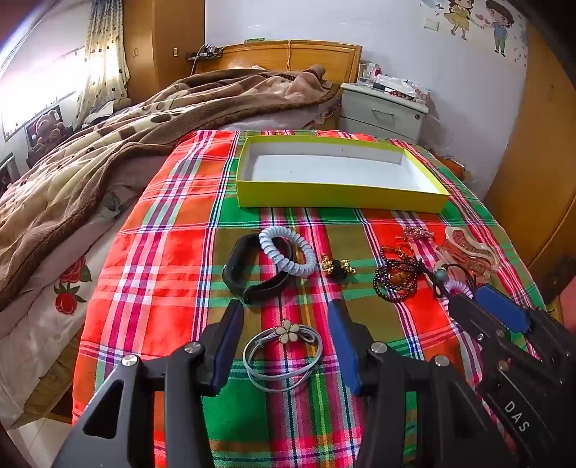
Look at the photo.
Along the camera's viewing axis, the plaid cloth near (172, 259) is 7 in out.
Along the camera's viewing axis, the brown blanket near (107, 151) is 18 in out.
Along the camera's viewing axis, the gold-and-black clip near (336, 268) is 7 in out.
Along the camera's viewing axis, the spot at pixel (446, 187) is 12 in out.
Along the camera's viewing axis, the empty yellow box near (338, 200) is 9 in out.
